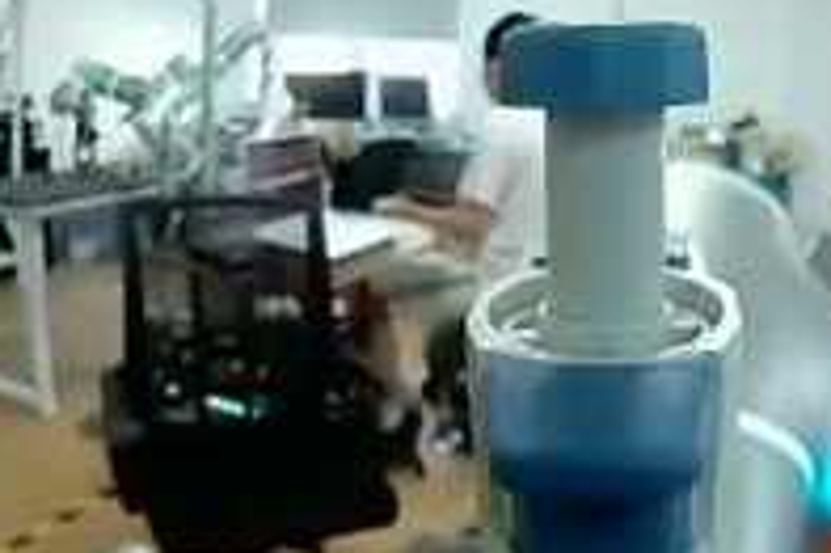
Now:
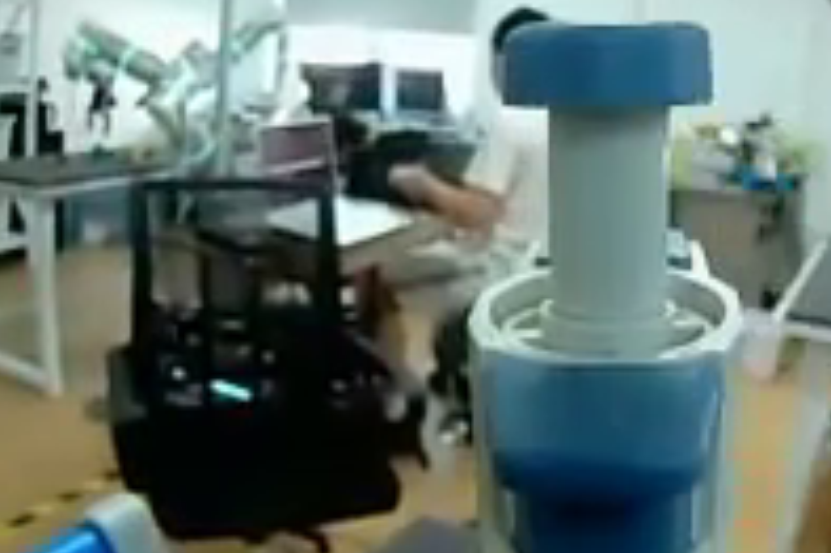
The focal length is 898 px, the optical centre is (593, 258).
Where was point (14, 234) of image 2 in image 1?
[3, 253]
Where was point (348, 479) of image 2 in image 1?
[345, 492]
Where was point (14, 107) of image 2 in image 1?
[0, 126]
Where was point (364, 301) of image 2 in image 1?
[355, 313]
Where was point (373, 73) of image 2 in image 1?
[357, 82]
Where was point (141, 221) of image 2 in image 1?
[130, 238]
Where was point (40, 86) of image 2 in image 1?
[24, 103]
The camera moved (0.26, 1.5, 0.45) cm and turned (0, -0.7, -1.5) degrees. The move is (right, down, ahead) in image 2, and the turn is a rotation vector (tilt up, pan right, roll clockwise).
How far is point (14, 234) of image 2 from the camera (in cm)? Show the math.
Same point in image 1: (3, 253)
Lens distortion: too large to triangulate
Estimated depth ≈ 421.9 cm
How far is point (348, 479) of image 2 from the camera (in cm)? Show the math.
Same point in image 1: (345, 492)
Lens distortion: too large to triangulate
Estimated depth ≈ 149.6 cm
